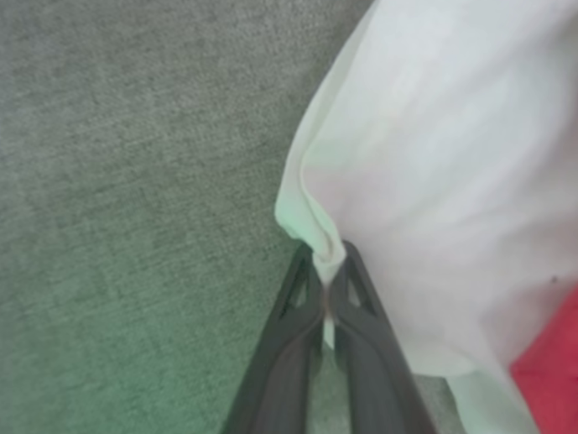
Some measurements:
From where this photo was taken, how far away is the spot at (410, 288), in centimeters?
roughly 9.4 cm
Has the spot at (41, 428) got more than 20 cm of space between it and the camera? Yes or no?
no
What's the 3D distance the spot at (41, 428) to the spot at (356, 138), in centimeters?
roughly 10.1 cm
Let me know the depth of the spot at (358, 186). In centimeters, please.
roughly 9.2 cm
